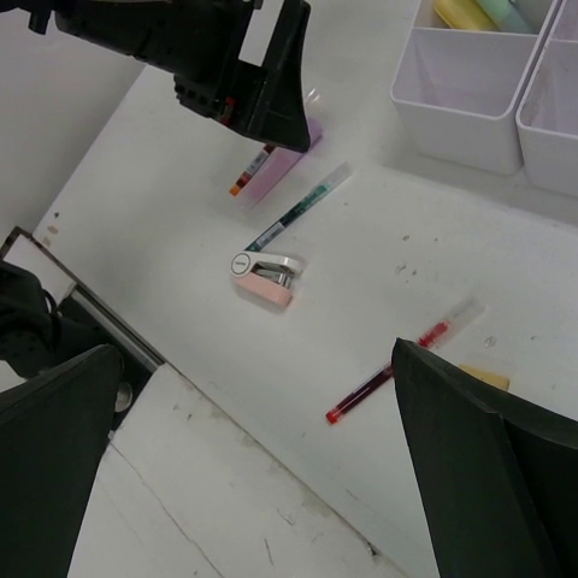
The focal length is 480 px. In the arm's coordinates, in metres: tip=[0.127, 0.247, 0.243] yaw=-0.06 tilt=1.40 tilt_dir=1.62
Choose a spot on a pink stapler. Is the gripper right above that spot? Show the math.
Pink stapler: pixel (265, 276)
Spot straight below the gripper: (433, 455)
Offset right in the picture ≈ -0.116 m
Offset up in the picture ≈ 0.160 m
Picture right, in the arm's axes = (cos(yaw), sin(yaw)) = (cos(-0.06), sin(-0.06)) = (0.998, -0.060)
Picture up, in the arm's axes = (-sin(yaw), cos(yaw)) = (0.060, 0.998)
Move = offset right × picture right + offset up × picture up = -0.116 × (0.998, -0.060) + 0.160 × (0.060, 0.998) = (-0.106, 0.167) m
Target = tip + move = (0.127, 0.247) + (-0.106, 0.167) = (0.021, 0.414) m
Distance to move = √((-0.106)² + 0.167²) = 0.198 m
Lined up (within 0.02 m)? 0.198 ≥ 0.02, so no
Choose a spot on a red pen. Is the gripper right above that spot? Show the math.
Red pen: pixel (469, 310)
Spot straight below the gripper: (433, 455)
Offset right in the picture ≈ 0.042 m
Offset up in the picture ≈ 0.097 m
Picture right, in the arm's axes = (cos(yaw), sin(yaw)) = (cos(-0.06), sin(-0.06)) = (0.998, -0.060)
Picture up, in the arm's axes = (-sin(yaw), cos(yaw)) = (0.060, 0.998)
Move = offset right × picture right + offset up × picture up = 0.042 × (0.998, -0.060) + 0.097 × (0.060, 0.998) = (0.048, 0.094) m
Target = tip + move = (0.127, 0.247) + (0.048, 0.094) = (0.175, 0.341) m
Distance to move = √(0.048² + 0.094²) = 0.106 m
Lined up (within 0.02 m)? 0.106 ≥ 0.02, so no
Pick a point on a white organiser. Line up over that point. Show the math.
White organiser: pixel (460, 78)
Spot straight below the gripper: (433, 455)
Offset right in the picture ≈ 0.078 m
Offset up in the picture ≈ 0.261 m
Picture right, in the arm's axes = (cos(yaw), sin(yaw)) = (cos(-0.06), sin(-0.06)) = (0.998, -0.060)
Picture up, in the arm's axes = (-sin(yaw), cos(yaw)) = (0.060, 0.998)
Move = offset right × picture right + offset up × picture up = 0.078 × (0.998, -0.060) + 0.261 × (0.060, 0.998) = (0.094, 0.256) m
Target = tip + move = (0.127, 0.247) + (0.094, 0.256) = (0.221, 0.503) m
Distance to move = √(0.094² + 0.256²) = 0.273 m
Lined up before moving (within 0.02 m)? 0.273 ≥ 0.02, so no
